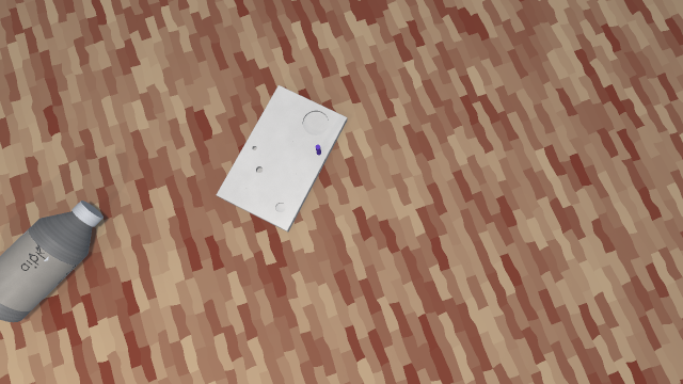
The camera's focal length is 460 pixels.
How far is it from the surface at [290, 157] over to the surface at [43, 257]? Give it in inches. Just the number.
11

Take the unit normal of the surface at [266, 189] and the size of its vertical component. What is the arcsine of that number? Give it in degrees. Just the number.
90

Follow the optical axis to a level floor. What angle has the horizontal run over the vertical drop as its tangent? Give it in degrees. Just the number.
12

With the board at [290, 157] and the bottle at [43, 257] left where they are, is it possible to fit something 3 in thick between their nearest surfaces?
yes

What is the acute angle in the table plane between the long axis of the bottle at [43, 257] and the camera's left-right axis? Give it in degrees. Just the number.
48

